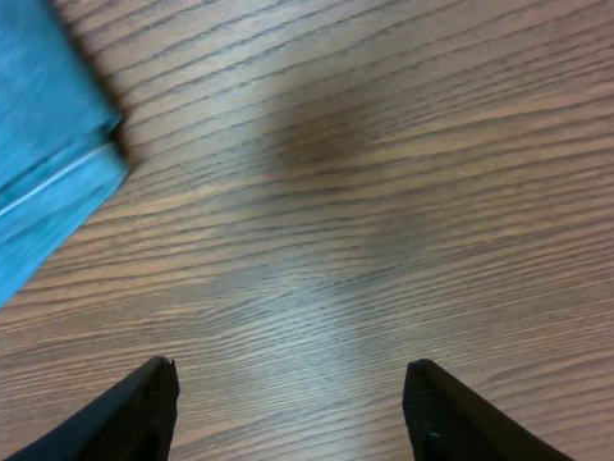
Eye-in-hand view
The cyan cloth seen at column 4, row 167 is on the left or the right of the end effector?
left
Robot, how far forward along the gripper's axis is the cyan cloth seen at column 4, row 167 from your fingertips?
14 centimeters
